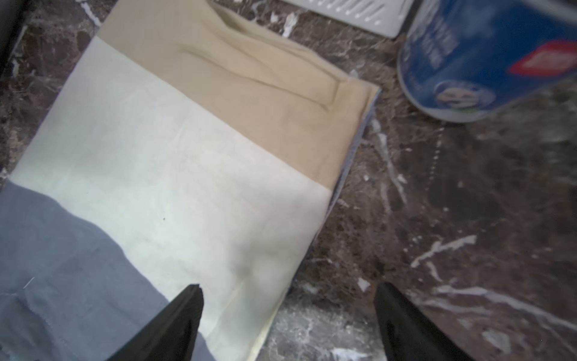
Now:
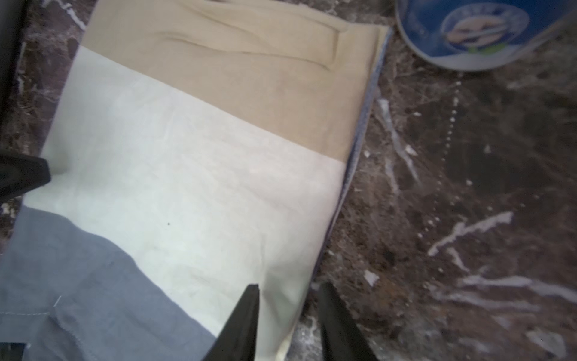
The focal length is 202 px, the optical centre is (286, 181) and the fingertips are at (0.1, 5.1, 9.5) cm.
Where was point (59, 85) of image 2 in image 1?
[62, 75]
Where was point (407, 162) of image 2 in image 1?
[399, 188]
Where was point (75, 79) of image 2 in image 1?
[85, 68]
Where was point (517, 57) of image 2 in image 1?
[485, 117]
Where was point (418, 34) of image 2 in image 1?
[415, 89]
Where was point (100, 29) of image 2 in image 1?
[119, 27]
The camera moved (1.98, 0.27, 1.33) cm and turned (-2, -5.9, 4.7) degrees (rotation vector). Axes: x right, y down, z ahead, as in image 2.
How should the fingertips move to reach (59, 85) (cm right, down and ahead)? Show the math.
Same point in image 1: (62, 75)
Lens distortion: small
Corrected for the turn = (62, 75) rotated by (2, 5.9, -4.7) degrees = (94, 94)
Disparity in x = 94 − 59 = 35 px
Pixels from centre = 94 − 286 = -192 px
Depth = (focal length × move right − pixels from centre × move ahead) / disparity = (202 × 1.98 − (-192) × 1.33) / 35 = (399.96 − (-255.36)) / 35 = 655.32 / 35 = 18.7 cm
Right of the camera ≈ -21.1 cm
Down from the camera ≈ -8.3 cm
From the fingertips = (right, down, depth) − fingertips = (-21.1, -8.3, 18.7) − (0.1, 5.1, 9.5) = (-21.2, -13.4, 9.2) cm
Is that point where the fingertips would close? no
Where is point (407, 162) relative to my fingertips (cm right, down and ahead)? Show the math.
Same point in image 1: (399, 188)
Lens distortion: small
Corrected for the turn = (399, 188) rotated by (2, 5.9, -4.7) degrees = (428, 170)
Disparity in x = 428 − 407 = 21 px
Pixels from centre = 428 − 286 = 142 px
Depth = (focal length × move right − pixels from centre × move ahead) / disparity = (202 × 1.98 − 142 × 1.33) / 21 = (399.96 − 188.86) / 21 = 211.1 / 21 = 10.1 cm
Right of the camera = (x − centre x) × depth / focal length = (407 − 286) × 10.1 / 202 = 6.0 cm
Down from the camera = (y − centre y) × depth / focal length = (162 − 181) × 10.1 / 202 = -1.0 cm
From the fingertips = (right, down, depth) − fingertips = (6.0, -1.0, 10.1) − (0.1, 5.1, 9.5) = (5.9, -6.1, 0.6) cm
Is that point where the fingertips would close? no
